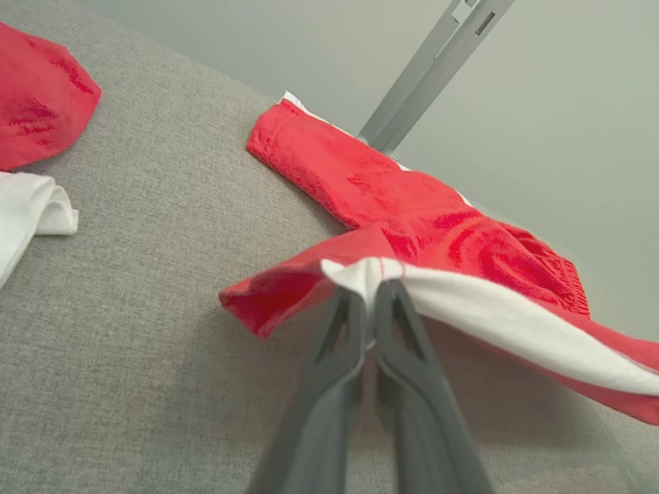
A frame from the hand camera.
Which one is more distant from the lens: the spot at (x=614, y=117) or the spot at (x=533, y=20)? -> the spot at (x=614, y=117)
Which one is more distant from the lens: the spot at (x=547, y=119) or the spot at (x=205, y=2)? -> the spot at (x=547, y=119)
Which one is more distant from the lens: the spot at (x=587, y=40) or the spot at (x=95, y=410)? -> the spot at (x=587, y=40)
